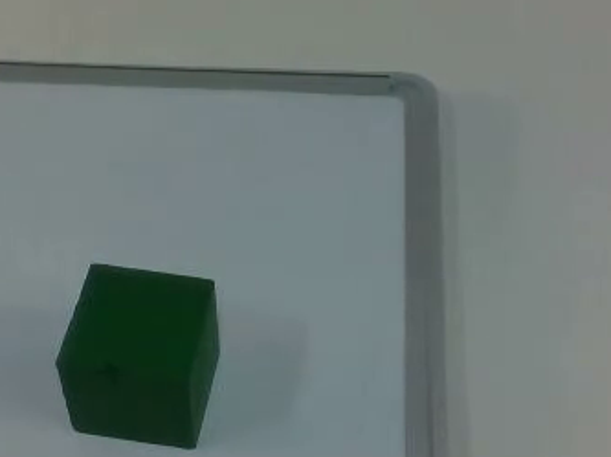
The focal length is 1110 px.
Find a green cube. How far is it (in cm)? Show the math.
Location: (138, 351)
Edges: (126, 437), (150, 272)
Apparent span = √((150 - 126)² + (437 - 272)²) = 167 px
Physical span ≈ 6.4 cm
Distance = focal length × physical span / apparent span = 1110 × 6.4 / 167 = 42.5 cm
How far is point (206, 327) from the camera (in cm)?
41.2
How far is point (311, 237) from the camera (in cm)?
50.4
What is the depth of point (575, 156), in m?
0.536
